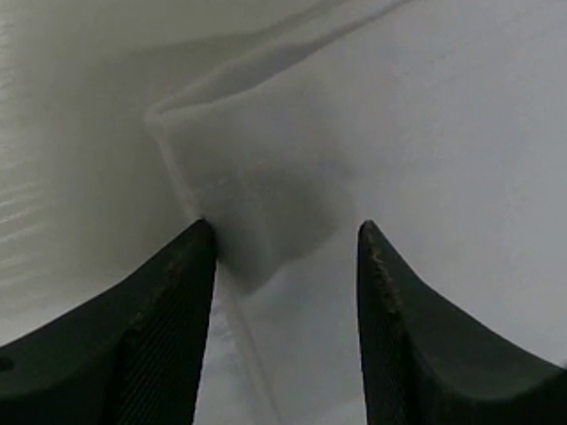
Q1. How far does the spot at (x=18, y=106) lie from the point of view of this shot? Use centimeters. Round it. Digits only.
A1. 14

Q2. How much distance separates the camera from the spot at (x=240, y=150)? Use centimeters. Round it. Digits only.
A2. 15

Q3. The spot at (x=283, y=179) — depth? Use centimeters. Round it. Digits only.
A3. 16

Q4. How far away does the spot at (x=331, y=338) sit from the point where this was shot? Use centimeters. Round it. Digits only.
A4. 17

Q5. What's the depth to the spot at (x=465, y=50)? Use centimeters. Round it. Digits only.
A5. 16

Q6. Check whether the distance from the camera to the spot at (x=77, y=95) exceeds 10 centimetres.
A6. Yes.

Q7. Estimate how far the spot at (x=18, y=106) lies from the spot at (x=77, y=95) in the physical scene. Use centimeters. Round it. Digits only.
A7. 1

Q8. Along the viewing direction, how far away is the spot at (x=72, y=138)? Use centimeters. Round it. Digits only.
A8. 14

